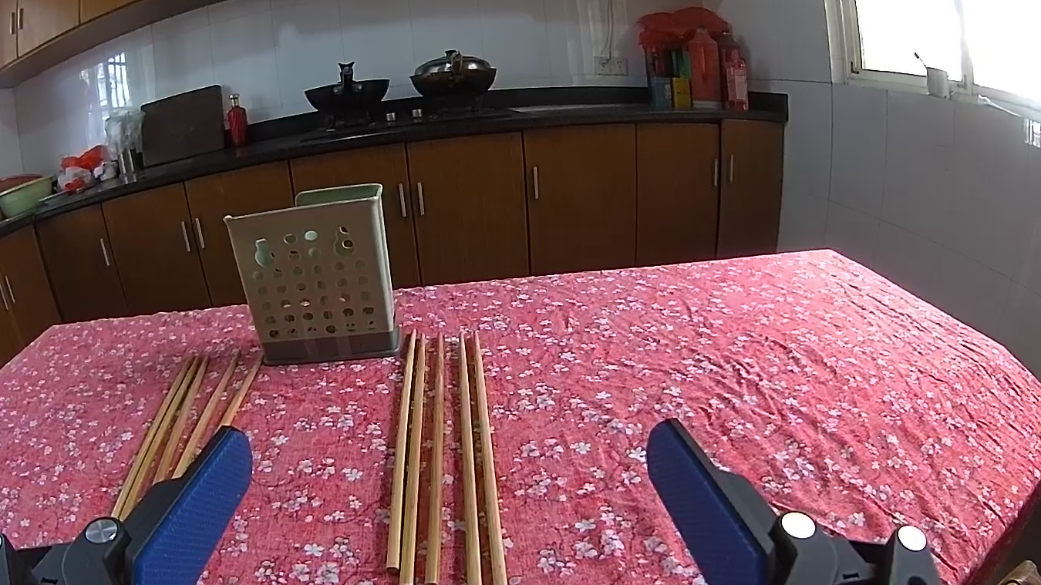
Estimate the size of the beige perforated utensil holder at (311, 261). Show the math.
True size ≈ 15.6 cm
Edges: (302, 193), (321, 360)
Apparent size = √((321 - 302)² + (360 - 193)²) = 168 px
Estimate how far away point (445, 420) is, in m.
0.333
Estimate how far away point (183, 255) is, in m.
1.489
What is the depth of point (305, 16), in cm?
174.0
